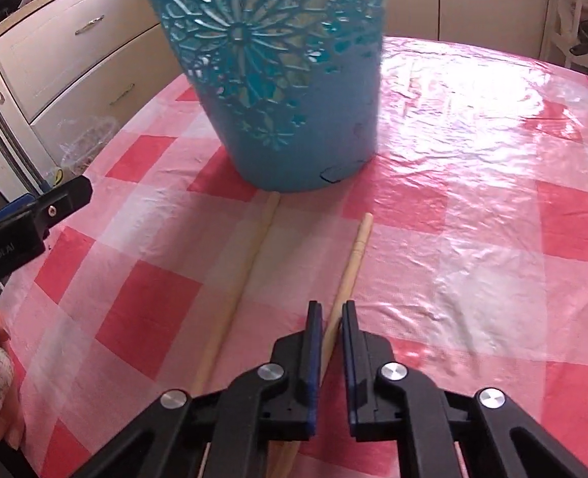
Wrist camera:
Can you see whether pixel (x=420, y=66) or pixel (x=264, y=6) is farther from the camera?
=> The more distant is pixel (x=420, y=66).
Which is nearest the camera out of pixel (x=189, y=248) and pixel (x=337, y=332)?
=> It's pixel (x=337, y=332).
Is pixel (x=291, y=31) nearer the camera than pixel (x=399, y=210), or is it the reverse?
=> Pixel (x=291, y=31), by the look of it.
